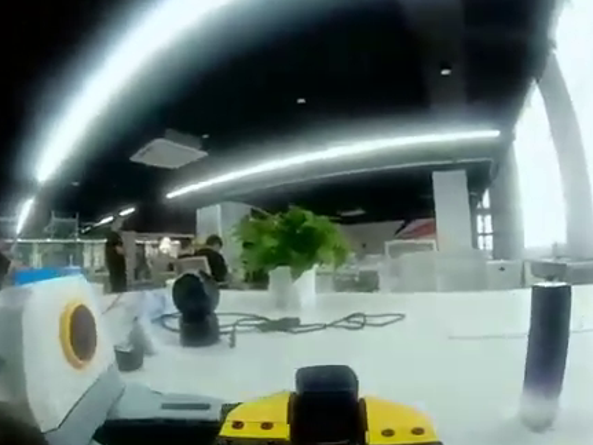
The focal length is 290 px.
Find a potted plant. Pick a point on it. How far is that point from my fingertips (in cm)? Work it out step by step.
Where the fingertips would meet: pixel (364, 377), depth ≈ 12.8 cm
Potted plant: pixel (285, 244), depth ≈ 82.3 cm
Forward = object depth - fingertip depth = 82.3 - 12.8 = 69.5 cm
Right of the fingertips ≈ -16.5 cm
Down from the fingertips ≈ -9.4 cm
Straight-line distance = sqrt(forward^2 + right^2 + down^2) = sqrt(69.5^2 + (-16.5)^2 + (-9.4)^2) = 72.0 cm
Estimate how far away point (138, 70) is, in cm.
178.8
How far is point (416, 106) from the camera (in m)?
3.071
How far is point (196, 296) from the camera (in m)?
0.479
